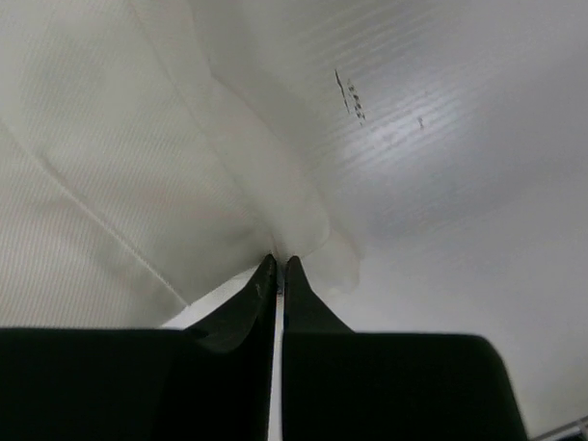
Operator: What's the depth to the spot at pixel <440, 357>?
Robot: 3.3 centimetres
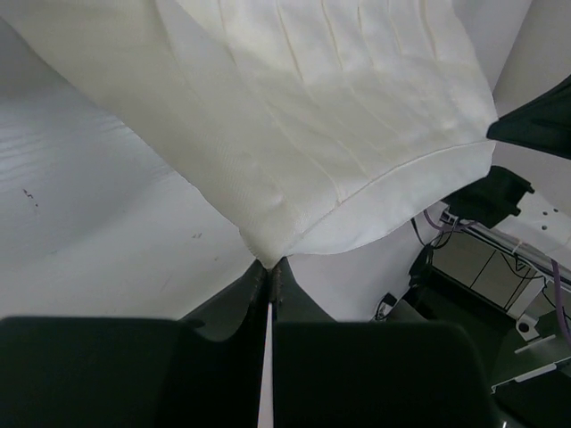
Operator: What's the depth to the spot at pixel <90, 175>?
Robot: 18.9 centimetres
